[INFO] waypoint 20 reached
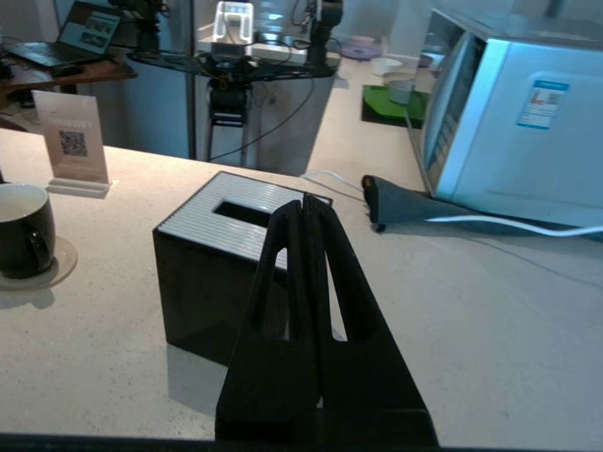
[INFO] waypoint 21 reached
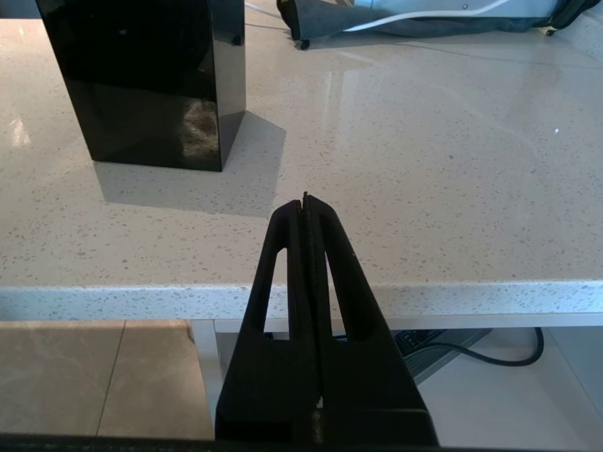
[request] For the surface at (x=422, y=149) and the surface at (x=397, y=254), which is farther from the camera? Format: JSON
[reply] {"answer": "surface at (x=422, y=149)"}
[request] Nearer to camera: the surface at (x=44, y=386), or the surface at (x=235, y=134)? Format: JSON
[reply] {"answer": "surface at (x=235, y=134)"}
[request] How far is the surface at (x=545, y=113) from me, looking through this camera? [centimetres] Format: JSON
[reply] {"answer_cm": 50.4}
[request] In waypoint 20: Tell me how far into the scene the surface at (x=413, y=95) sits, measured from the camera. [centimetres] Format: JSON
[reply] {"answer_cm": 107.7}
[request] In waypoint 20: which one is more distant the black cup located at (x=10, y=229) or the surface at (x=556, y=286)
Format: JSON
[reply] {"answer": "surface at (x=556, y=286)"}
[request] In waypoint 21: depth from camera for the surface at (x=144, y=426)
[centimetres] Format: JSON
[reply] {"answer_cm": 99.5}
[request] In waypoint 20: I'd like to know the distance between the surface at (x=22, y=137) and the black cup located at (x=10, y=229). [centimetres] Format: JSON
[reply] {"answer_cm": 48.7}
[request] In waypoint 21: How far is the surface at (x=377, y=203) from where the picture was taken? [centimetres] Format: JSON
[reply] {"answer_cm": 35.7}
